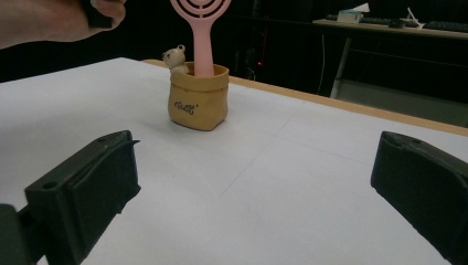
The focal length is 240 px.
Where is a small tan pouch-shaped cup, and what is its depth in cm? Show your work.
Location: (197, 103)
Edge pixels: (170, 93), (227, 99)
Apparent span = √((227 − 170)² + (99 − 93)²) = 57 px
Real span ≈ 7.6 cm
Distance = focal length × real span ÷ apparent span = 240 × 7.6 ÷ 57 = 32.0 cm
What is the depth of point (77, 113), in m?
0.360
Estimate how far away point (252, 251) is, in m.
0.177
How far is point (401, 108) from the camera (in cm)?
147.2
